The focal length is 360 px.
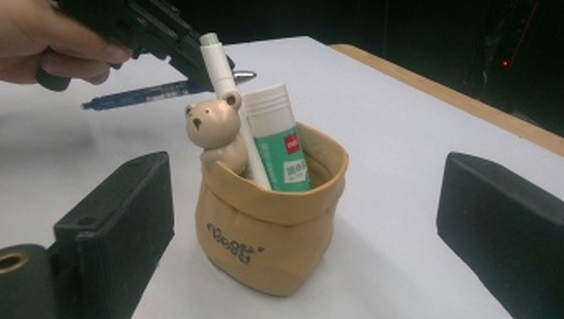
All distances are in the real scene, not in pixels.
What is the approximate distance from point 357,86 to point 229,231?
1.141ft

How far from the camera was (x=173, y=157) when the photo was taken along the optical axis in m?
0.309

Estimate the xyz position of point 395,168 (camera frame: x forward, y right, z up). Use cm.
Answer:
(32.5, 10.1, -0.8)

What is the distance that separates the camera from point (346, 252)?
0.238m

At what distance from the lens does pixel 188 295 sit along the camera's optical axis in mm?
201

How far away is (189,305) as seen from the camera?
7.71 inches

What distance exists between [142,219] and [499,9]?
7.415 ft

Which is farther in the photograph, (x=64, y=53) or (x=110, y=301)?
(x=64, y=53)

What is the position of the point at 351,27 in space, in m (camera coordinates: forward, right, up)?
(1.503, 0.289, 0.559)

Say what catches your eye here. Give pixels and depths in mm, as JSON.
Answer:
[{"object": "white marker", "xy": [216, 68], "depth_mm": 197}, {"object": "glue stick", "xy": [277, 145], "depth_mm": 196}, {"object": "pen", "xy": [155, 94], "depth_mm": 273}]

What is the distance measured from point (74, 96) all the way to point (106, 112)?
56 millimetres

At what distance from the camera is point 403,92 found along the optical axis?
18.67 inches

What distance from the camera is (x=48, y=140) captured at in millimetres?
310

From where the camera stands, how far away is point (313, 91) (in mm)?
454

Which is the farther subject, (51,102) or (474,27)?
(474,27)

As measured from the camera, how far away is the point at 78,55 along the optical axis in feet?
0.835

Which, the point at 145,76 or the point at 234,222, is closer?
the point at 234,222
